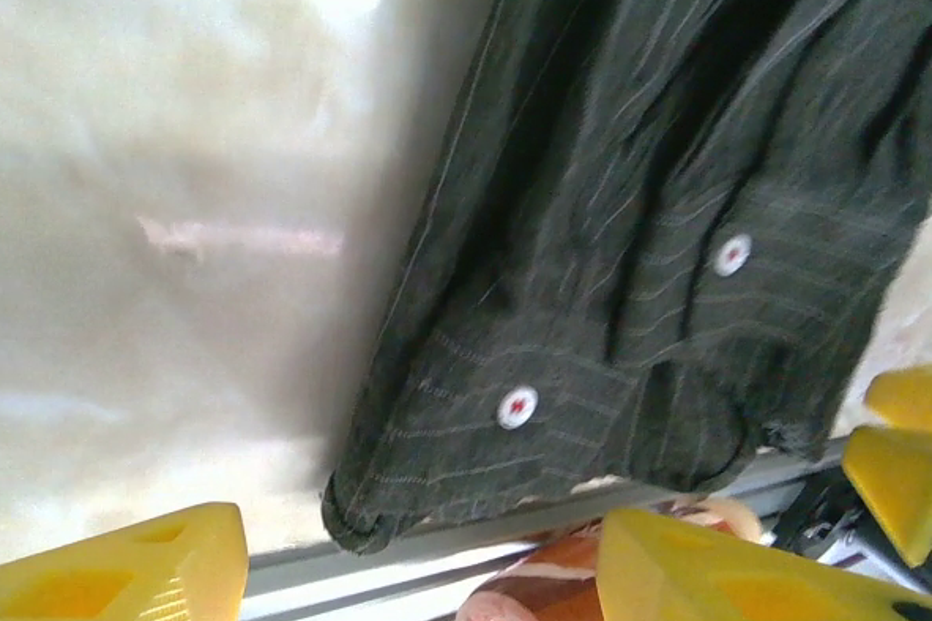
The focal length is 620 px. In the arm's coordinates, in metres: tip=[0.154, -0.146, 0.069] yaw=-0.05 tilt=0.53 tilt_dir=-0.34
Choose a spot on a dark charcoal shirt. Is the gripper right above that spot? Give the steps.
Dark charcoal shirt: at (674, 205)
Going straight down, the gripper lands at: (290, 331)
Error right in the image ≈ 0.092 m
Error up in the image ≈ 0.018 m
Image right, in the arm's axes = (cos(yaw), sin(yaw)) = (cos(-0.05), sin(-0.05)) = (0.999, -0.050)
Image up, in the arm's axes = (-sin(yaw), cos(yaw)) = (0.050, 0.999)
Move = error right * image right + error up * image up = 0.092 * (0.999, -0.050) + 0.018 * (0.050, 0.999) = (0.093, 0.013) m
Goal = tip + move = (0.154, -0.146) + (0.093, 0.013) = (0.247, -0.133) m
Length of the move = sqrt(0.093^2 + 0.013^2) = 0.094 m
Lined up (within 0.02 m)? 0.094 >= 0.02, so no
